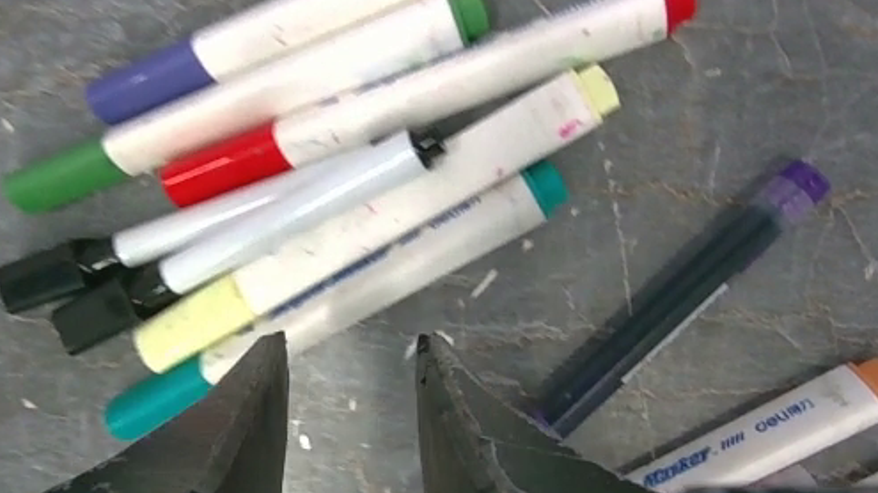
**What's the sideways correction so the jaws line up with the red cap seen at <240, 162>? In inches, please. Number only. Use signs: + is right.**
-1.0

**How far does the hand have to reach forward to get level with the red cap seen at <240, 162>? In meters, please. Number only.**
0.048

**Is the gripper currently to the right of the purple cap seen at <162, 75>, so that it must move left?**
Yes.

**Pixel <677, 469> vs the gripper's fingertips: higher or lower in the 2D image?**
Lower.

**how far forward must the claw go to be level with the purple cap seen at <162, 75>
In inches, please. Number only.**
2.6

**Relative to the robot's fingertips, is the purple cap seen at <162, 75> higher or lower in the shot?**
Higher.

